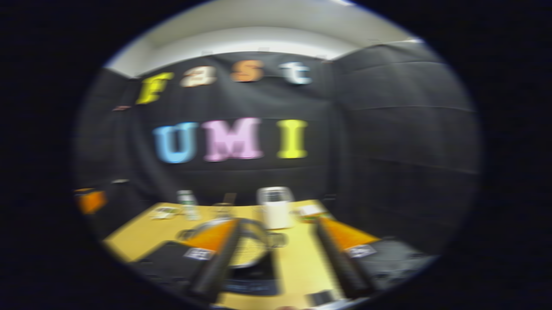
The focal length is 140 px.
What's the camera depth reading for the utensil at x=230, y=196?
69.6 centimetres, roughly.
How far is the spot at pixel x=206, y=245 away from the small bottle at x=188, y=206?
About 70.2 centimetres, straight-line.
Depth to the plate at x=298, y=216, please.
Around 63.6 centimetres.
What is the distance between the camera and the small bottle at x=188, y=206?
About 59.4 centimetres.
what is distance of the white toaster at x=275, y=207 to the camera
Maybe 53.6 centimetres.
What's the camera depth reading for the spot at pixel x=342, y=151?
Depth: 98.9 centimetres.
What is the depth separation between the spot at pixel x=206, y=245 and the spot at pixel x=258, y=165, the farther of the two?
By about 90.0 centimetres.
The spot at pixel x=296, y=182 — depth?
103.9 centimetres from the camera.
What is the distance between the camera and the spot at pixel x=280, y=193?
I'd say 66.8 centimetres.
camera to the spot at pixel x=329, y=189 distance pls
110.6 centimetres.
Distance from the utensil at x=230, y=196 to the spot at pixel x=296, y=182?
~53.1 centimetres
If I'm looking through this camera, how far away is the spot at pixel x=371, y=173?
Its depth is about 74.1 centimetres.
